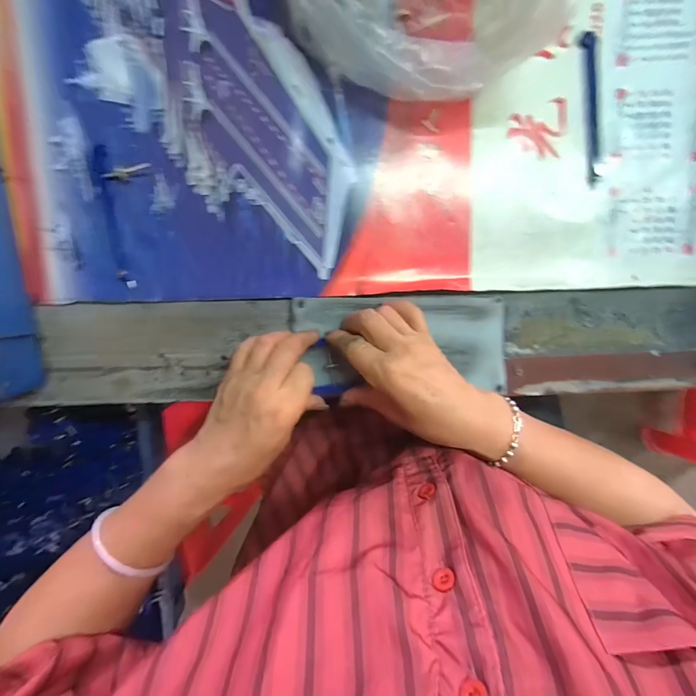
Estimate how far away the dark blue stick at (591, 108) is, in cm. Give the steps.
Opposite edges: (587, 31), (591, 186)
Actual size ≈ 13.6 cm
Size in the image = √((591 − 587)² + (186 − 31)²) = 155 px
Focal length ≈ 350 px
Depth = focal length × actual size / size in the image = 350 × 13.6 / 155 = 30.7 cm
